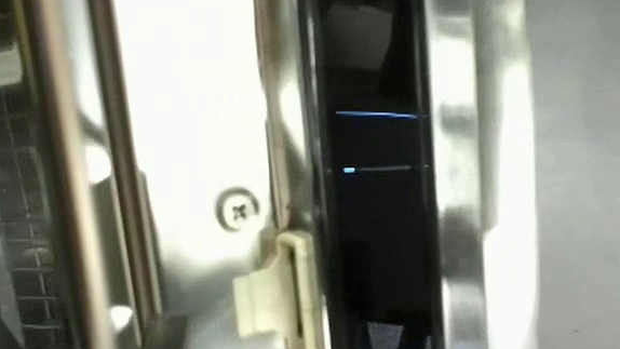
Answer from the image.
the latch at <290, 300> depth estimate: 188 mm
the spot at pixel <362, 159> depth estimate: 183 mm
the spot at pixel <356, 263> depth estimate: 185 mm
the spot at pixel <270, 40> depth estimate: 179 mm
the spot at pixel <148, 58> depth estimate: 172 mm
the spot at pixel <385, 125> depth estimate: 184 mm
